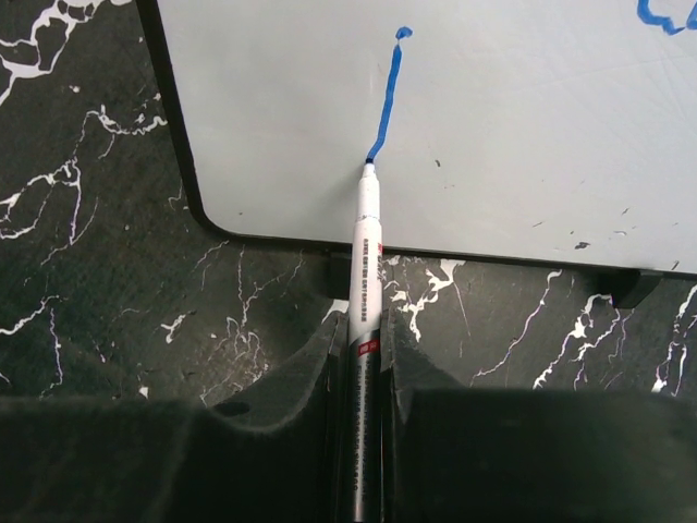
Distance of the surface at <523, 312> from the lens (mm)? Roughly 261 mm
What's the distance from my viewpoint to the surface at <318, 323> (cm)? Roughly 25.1 cm
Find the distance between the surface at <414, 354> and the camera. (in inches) Roughly 4.1 in
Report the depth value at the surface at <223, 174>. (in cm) Roughly 19.1 cm
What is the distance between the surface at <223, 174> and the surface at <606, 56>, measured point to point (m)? Roughly 0.142 m
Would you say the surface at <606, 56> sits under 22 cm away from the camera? Yep
